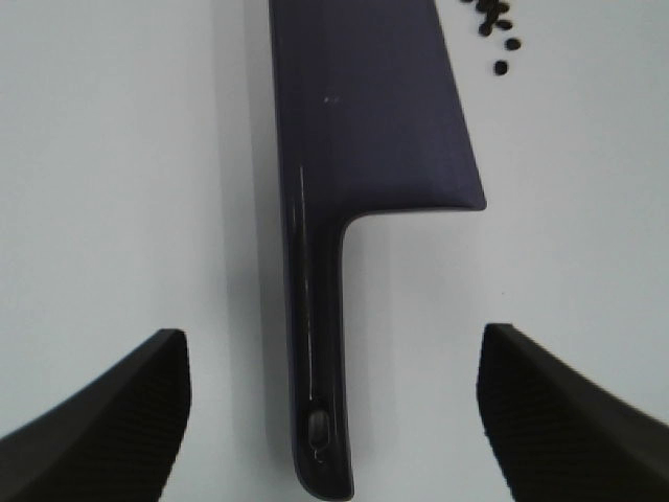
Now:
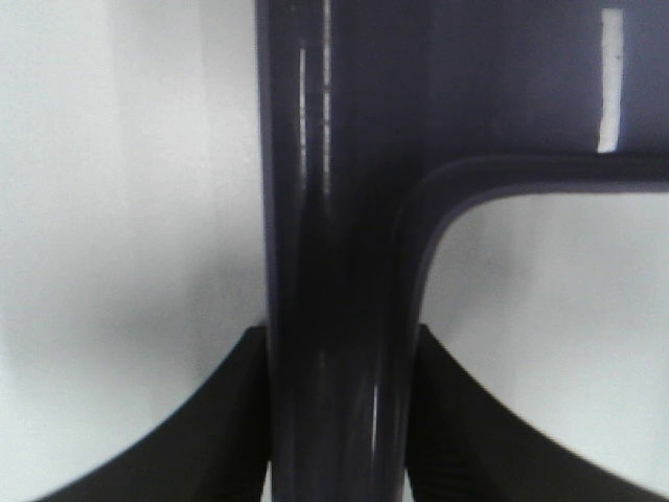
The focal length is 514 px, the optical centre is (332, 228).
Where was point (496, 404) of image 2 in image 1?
on the gripper
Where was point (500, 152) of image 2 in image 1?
[361, 200]
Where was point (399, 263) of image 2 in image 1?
[326, 252]
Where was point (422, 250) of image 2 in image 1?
[335, 246]
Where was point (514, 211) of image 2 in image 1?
[372, 224]
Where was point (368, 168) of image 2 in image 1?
[306, 211]
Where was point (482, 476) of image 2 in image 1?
on the gripper
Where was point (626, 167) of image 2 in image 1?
[416, 203]
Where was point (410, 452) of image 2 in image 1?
on the gripper
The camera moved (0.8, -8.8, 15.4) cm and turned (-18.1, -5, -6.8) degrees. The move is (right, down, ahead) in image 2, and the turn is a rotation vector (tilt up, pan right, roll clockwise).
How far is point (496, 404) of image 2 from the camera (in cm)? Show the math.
Same point in image 1: it moves with the camera, so can't triangulate
Depth ≈ 8.4 cm
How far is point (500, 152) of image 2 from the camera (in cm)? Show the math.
Same point in image 1: (361, 200)
Lens distortion: small
Without the rotation = (361, 200) rotated by (18.1, 5, 6.8) degrees = (424, 35)
Disparity in y = 35 - 152 = -117 px
Pixels from centre = 35 - 228 = -193 px
Depth = (focal length × move down - pixels from centre × move ahead) / disparity = (514 × (-8.8) - (-193) × 15.4) / (-117) = (-4523.2 - (-2972.2)) / (-117) = -1551 / (-117) = 13.3 cm
